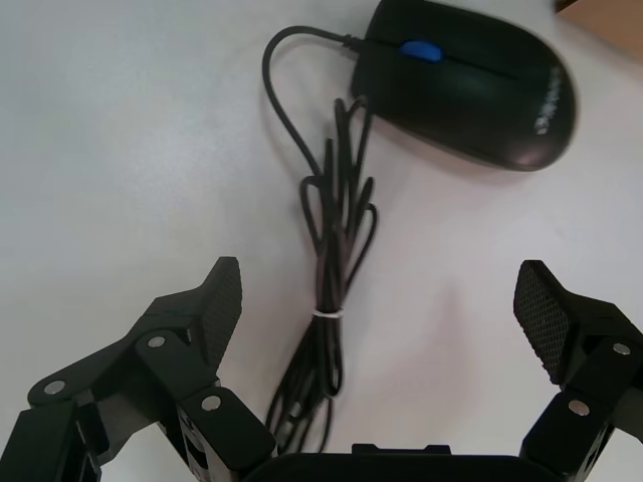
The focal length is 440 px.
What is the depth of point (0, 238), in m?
0.17
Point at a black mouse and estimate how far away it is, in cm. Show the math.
Position in the image: (459, 75)
Edges: (364, 39), (575, 124)
Apparent size = sqrt((575 - 364)**2 + (124 - 39)**2) = 227 px
Real size ~ 9.9 cm
Distance from the camera = focal length * real size / apparent size = 440 * 9.9 / 227 = 19.2 cm
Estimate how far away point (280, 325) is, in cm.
19.6
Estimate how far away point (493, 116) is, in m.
0.18
